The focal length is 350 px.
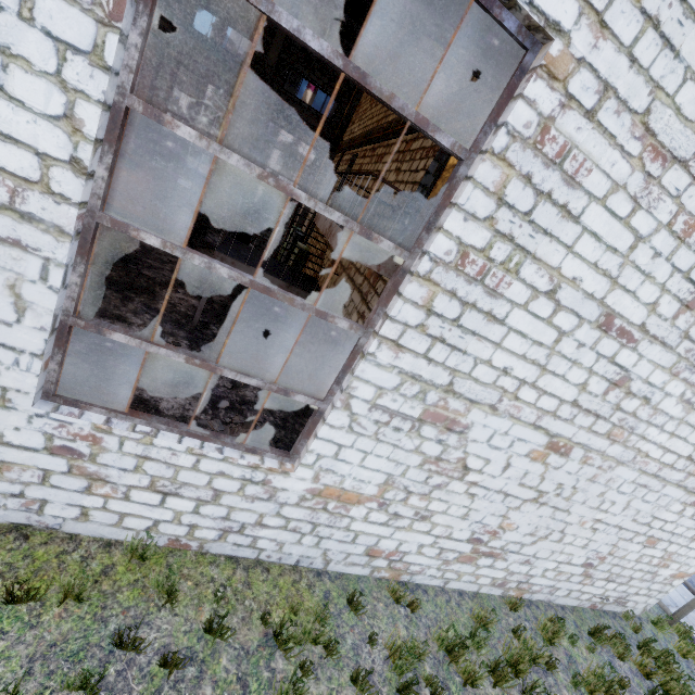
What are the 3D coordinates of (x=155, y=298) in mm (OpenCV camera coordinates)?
(-5369, -1384, 9734)

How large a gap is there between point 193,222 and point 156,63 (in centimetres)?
761

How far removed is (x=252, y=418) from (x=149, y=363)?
2414 mm

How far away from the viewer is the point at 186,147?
18734 millimetres

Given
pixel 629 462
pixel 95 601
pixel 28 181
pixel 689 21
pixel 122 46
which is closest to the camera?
pixel 122 46

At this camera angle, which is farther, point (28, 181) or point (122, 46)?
point (28, 181)

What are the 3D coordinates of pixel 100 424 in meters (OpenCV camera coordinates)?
(-2.67, 0.83, 3.75)

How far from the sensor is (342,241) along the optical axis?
4566 mm

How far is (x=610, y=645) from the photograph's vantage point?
7348mm

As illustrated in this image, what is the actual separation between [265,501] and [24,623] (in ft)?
8.37

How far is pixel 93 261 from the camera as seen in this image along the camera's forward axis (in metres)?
9.66

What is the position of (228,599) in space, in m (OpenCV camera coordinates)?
(-1.56, 3.32, 4.57)

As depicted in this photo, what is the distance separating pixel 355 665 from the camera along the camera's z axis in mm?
4648

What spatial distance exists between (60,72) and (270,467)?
4.14 metres

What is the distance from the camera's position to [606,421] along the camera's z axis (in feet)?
17.1

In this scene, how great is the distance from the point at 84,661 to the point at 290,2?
1959cm

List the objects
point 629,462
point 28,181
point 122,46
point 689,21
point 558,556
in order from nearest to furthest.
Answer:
point 122,46 → point 28,181 → point 689,21 → point 629,462 → point 558,556

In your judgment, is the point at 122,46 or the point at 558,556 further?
the point at 558,556

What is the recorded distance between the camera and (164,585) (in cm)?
422

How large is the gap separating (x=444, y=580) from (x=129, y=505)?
216 inches

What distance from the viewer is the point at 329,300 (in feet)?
30.0

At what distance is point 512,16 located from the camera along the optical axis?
2.90 m

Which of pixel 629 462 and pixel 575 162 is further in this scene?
pixel 629 462
